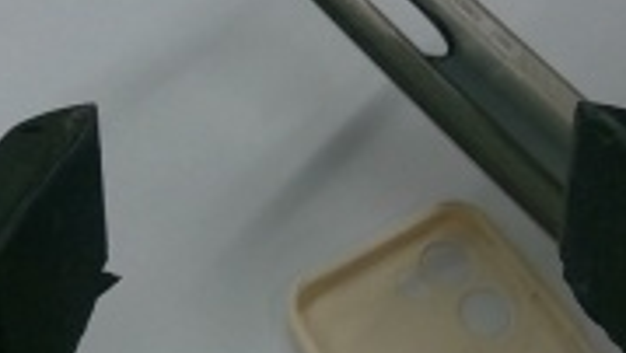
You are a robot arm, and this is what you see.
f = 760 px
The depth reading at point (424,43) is 33.7 cm.
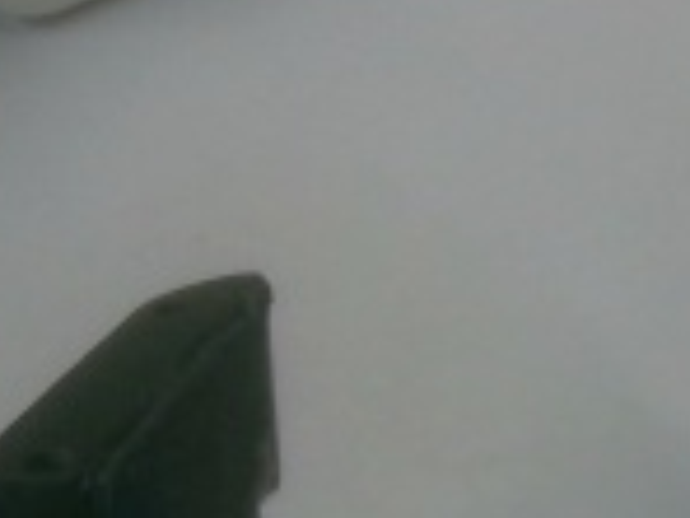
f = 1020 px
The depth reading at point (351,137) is 27.0 cm.
